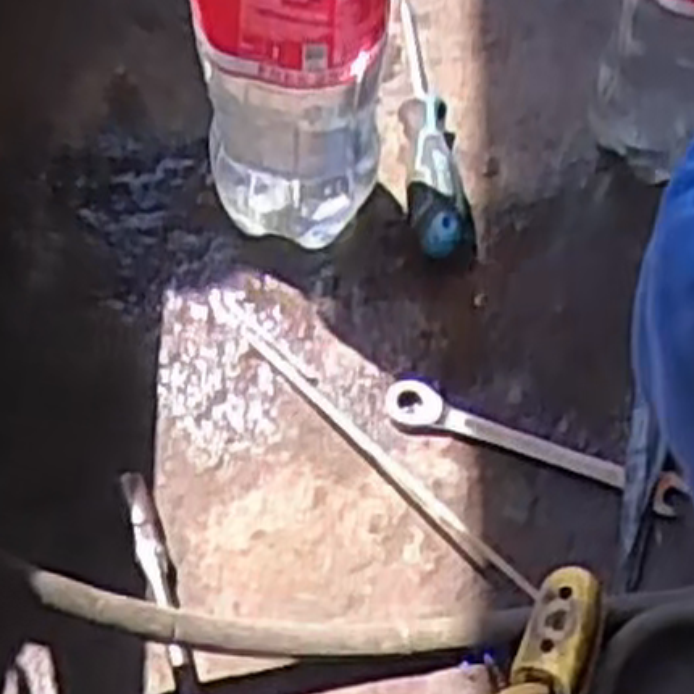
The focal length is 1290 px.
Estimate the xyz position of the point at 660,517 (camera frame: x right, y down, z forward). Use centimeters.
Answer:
(16.2, 8.7, 66.3)

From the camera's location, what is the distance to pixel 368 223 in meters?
0.743

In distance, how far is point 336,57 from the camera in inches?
23.46

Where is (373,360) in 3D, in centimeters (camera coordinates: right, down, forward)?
(1.5, 0.7, 71.5)

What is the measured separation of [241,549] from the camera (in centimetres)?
65.6

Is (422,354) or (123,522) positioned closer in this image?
(123,522)

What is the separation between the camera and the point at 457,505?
0.674 meters

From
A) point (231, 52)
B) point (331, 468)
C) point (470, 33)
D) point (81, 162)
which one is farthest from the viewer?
point (470, 33)

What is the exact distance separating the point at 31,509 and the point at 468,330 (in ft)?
0.836

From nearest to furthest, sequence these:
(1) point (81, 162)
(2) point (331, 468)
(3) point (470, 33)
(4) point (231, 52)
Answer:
1. (4) point (231, 52)
2. (2) point (331, 468)
3. (1) point (81, 162)
4. (3) point (470, 33)

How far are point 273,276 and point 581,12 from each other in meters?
0.310

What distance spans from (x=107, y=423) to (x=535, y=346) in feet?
0.781

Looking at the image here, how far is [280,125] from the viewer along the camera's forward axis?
27.00 inches

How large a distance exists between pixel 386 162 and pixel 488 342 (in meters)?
0.140

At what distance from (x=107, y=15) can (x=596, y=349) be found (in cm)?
38.4

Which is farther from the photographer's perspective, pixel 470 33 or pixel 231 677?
pixel 470 33

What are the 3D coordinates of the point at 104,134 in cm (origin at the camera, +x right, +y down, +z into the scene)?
(-14.7, -12.9, 78.4)

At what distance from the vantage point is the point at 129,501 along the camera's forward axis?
0.652m

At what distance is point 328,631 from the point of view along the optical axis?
610 millimetres

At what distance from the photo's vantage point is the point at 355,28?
0.584 metres

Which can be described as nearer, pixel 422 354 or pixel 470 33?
pixel 422 354

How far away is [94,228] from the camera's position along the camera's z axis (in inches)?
29.47

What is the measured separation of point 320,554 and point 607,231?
0.899ft
